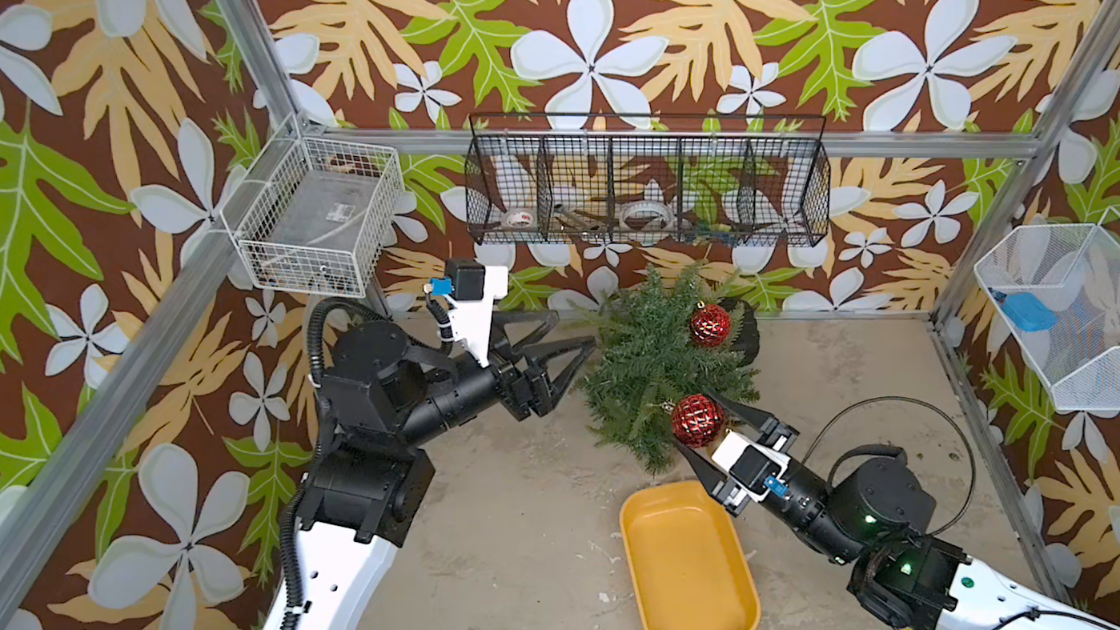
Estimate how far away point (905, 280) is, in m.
1.195
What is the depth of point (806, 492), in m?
0.549
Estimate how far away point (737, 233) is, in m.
0.977
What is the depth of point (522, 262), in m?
1.164
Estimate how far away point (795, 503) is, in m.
0.547
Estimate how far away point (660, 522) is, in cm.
93.8
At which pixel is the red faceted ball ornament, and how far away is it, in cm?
(710, 326), 72.5 cm
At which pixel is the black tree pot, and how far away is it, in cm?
(748, 340), 111.0 cm
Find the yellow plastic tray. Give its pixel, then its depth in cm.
(672, 534), 91.6 cm
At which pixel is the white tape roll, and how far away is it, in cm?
(641, 212), 100.5 cm
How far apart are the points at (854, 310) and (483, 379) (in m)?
0.971
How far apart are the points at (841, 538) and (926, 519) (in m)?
0.082
